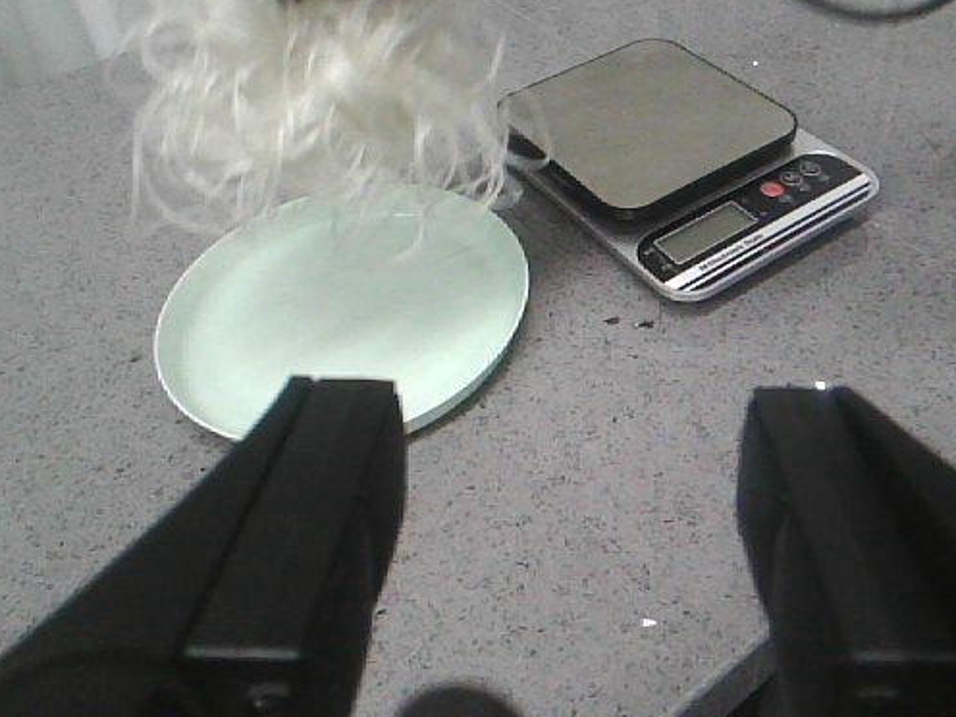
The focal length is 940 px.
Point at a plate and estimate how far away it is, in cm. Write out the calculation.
Pixel: (347, 307)
Opposite edges: (157, 320), (527, 303)
Span in the image = √((527 - 157)² + (320 - 303)²) = 370 px
Physical span ≈ 18.3 cm
Distance from the camera = focal length × physical span / span in the image = 940 × 18.3 / 370 = 46.5 cm
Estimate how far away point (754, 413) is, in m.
0.11
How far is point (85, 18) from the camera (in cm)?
72.2
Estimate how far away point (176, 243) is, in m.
0.55
